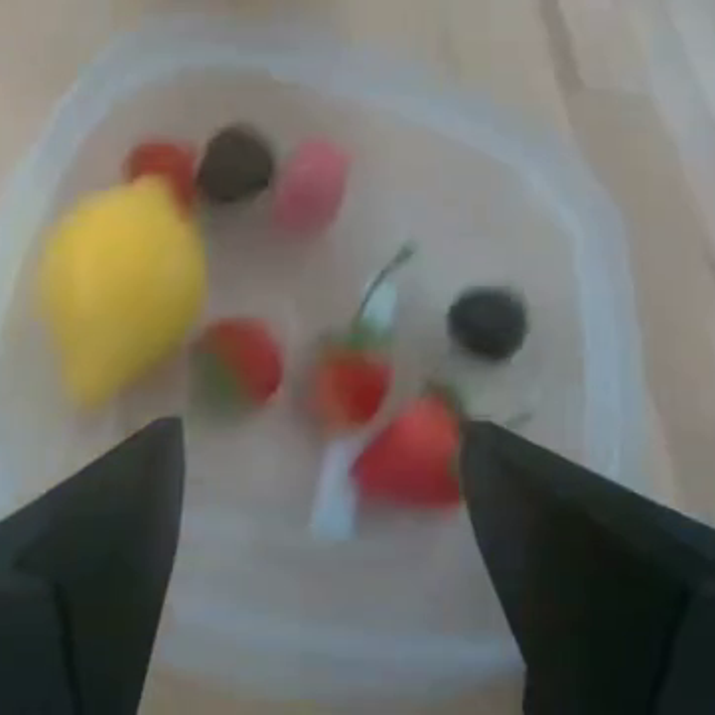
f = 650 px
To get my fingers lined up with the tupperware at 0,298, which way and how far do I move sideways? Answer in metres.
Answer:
My estimate is 0.094 m left.
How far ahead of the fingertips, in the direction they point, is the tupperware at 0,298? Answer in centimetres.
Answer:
9.7 cm along the approach axis.
